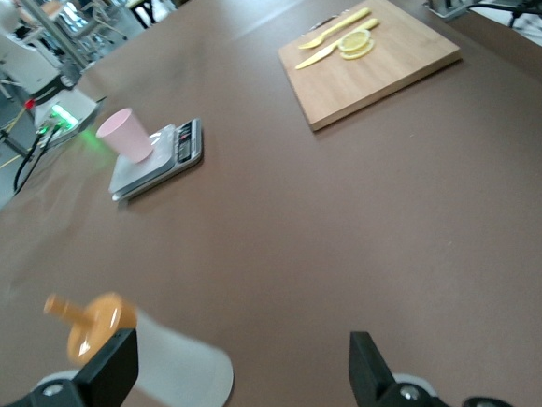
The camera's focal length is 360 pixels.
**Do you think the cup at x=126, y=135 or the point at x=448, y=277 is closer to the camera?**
the point at x=448, y=277

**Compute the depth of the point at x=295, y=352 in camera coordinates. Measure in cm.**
35.5 cm

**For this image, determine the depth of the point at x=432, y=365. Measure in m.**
0.294 m

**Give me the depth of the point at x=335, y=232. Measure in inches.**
16.9 in

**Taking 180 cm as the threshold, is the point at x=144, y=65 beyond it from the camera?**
no

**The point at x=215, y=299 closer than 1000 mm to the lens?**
yes

